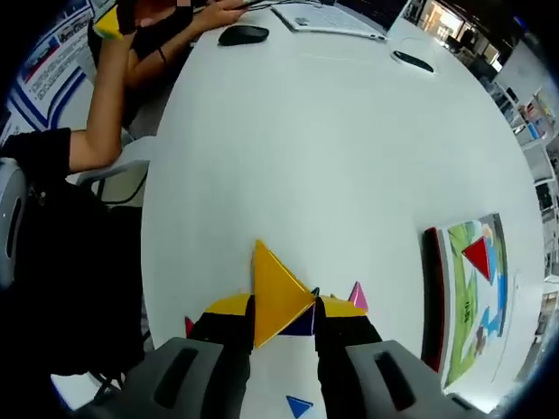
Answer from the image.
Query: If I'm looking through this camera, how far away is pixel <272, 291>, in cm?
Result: 12.3 cm
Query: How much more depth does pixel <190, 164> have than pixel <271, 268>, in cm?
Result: 4.5 cm
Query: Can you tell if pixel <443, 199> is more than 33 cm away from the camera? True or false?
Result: false
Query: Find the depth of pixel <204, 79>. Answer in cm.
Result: 22.1 cm
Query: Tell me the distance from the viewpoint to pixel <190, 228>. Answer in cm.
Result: 15.6 cm
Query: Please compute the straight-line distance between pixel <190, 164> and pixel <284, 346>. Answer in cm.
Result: 18.9 cm
